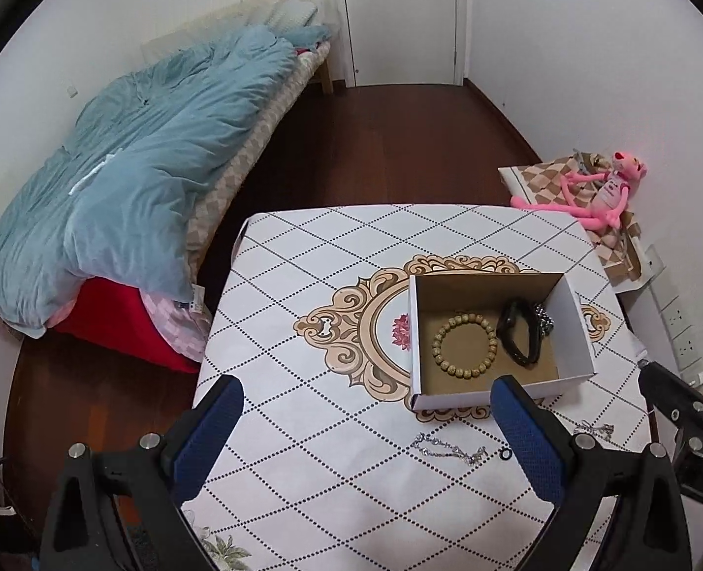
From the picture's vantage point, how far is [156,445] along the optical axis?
64 mm

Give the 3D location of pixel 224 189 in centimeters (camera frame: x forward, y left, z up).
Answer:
(59.2, 27.7, 20.7)

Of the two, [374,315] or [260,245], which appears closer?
[374,315]

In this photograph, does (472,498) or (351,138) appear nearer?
(472,498)

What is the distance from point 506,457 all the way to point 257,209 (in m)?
1.216

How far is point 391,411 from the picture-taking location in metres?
0.286

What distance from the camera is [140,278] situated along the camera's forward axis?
0.377 metres

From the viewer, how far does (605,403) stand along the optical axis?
24.0 cm

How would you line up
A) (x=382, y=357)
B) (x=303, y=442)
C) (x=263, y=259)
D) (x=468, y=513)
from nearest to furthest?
1. (x=468, y=513)
2. (x=303, y=442)
3. (x=382, y=357)
4. (x=263, y=259)

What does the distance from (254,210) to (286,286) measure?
0.930m

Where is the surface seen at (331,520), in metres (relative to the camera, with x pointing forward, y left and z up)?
(0.226, 0.022, -0.225)

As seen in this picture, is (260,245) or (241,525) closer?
(241,525)

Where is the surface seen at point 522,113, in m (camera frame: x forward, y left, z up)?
(1.192, -0.871, 0.894)

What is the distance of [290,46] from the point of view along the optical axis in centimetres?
106.7

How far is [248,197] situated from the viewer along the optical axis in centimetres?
126.6

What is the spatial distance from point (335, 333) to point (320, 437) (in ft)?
0.397

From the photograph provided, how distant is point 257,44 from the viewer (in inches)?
41.19

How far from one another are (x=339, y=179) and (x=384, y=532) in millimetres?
1268

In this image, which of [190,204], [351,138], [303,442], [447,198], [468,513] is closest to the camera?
[468,513]

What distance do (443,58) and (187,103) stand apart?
2.021 metres

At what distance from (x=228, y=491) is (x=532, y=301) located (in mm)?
405

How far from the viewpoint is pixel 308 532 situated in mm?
218

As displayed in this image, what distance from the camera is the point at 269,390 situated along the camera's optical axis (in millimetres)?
313
